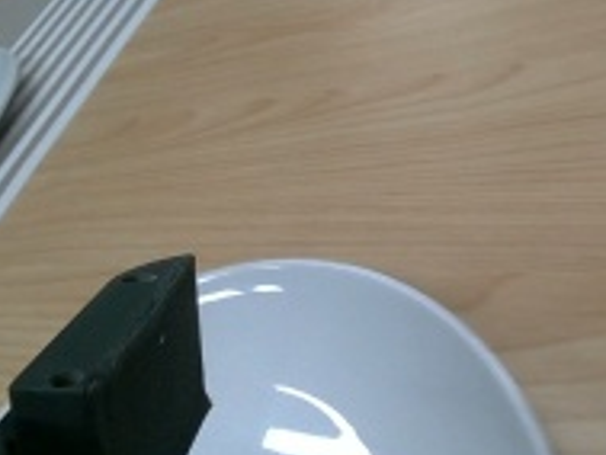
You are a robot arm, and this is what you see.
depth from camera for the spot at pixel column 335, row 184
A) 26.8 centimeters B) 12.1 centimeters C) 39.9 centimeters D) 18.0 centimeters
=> A) 26.8 centimeters
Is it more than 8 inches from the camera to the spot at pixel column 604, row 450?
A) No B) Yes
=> A) No
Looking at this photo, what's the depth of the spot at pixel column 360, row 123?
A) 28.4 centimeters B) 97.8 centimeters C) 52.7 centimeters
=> A) 28.4 centimeters
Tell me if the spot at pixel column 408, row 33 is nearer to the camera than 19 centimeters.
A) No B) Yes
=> A) No
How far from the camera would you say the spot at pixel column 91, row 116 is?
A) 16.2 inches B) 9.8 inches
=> A) 16.2 inches
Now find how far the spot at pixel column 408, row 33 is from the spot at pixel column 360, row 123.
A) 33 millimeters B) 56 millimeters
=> B) 56 millimeters
